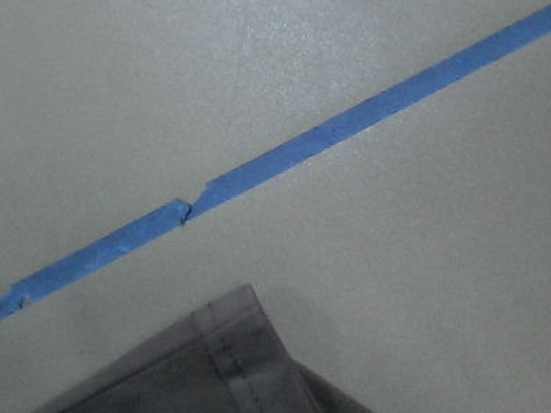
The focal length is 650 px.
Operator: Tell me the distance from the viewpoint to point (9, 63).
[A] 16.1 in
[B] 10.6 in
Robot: [B]
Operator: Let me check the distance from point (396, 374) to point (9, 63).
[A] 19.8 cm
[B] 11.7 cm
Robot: [A]
